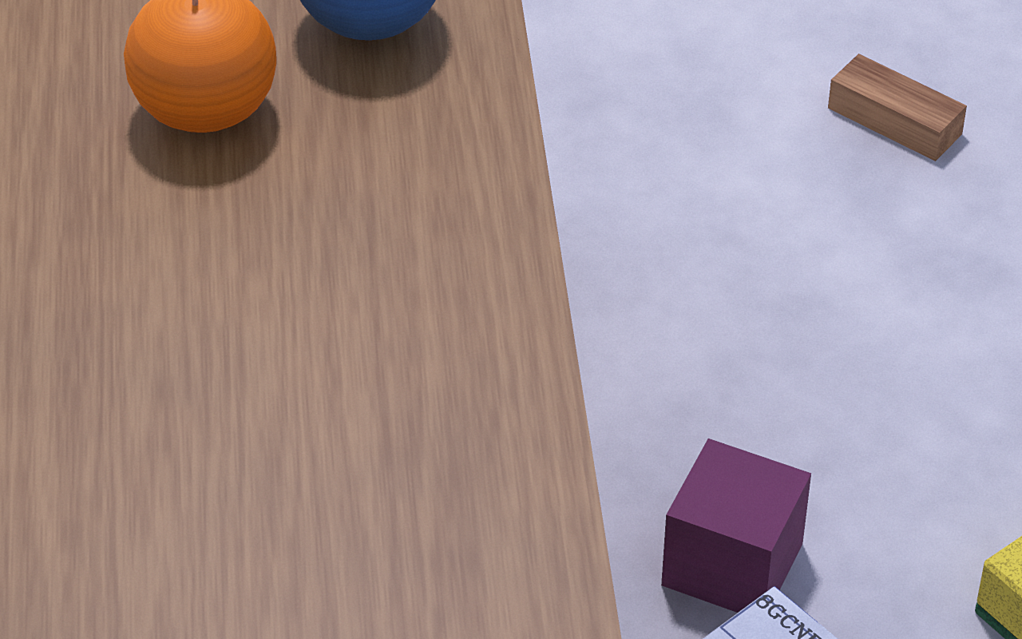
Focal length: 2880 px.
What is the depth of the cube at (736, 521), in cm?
126.3
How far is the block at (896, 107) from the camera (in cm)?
147.1
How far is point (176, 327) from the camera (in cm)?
110.4
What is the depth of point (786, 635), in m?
1.181
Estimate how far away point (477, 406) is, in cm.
107.6
